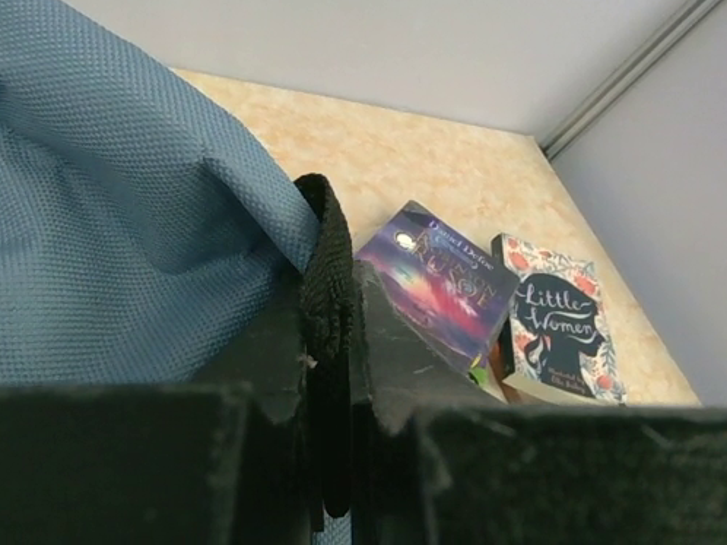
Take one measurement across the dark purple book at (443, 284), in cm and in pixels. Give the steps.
Physical size ~ 15.5 cm
Opposite edges: (380, 230), (497, 331)
Size in the image = sqrt((497 - 380)**2 + (331 - 230)**2) = 155 px
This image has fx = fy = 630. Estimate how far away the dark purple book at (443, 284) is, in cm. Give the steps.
Distance = focal length * physical size / size in the image = 630 * 15.5 / 155 = 63.0 cm
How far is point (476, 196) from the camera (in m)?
0.877
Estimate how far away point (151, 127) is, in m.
0.133
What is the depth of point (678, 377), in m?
0.841
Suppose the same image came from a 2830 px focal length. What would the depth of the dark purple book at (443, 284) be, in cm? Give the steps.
Distance = focal length * physical size / size in the image = 2830 * 15.5 / 155 = 283.0 cm
